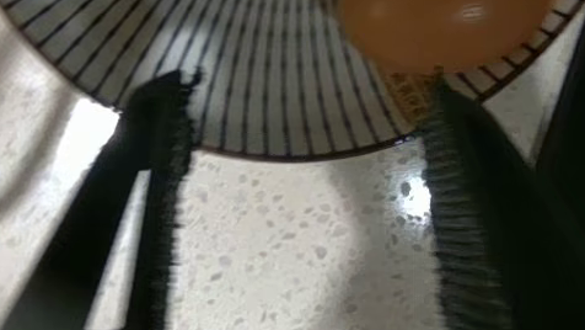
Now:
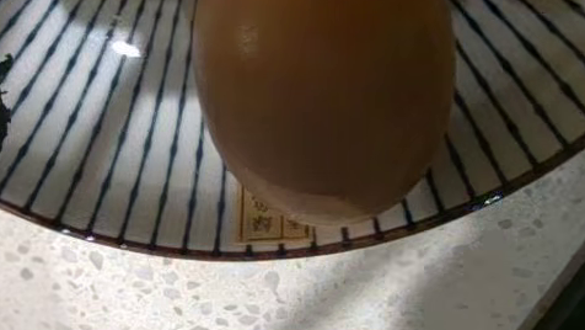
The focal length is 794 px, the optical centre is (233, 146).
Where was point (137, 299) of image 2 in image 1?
[237, 222]
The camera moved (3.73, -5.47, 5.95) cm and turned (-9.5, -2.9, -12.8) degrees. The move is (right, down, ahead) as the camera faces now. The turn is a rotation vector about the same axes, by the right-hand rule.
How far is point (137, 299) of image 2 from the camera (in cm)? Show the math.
In image 1: (237, 222)
Lens distortion: small
Without the rotation = (237, 222) rotated by (9.5, 2.9, 12.8) degrees = (275, 95)
Disparity in y = 95 - 299 = -204 px
Pixels from centre = 95 - 146 = -51 px
Depth = (focal length * move down - pixels from centre * move ahead) / disparity = (794 * (-5.47) - (-51) * 5.95) / (-204) = (-4343.18 - (-303.45)) / (-204) = -4039.73 / (-204) = 19.8 cm
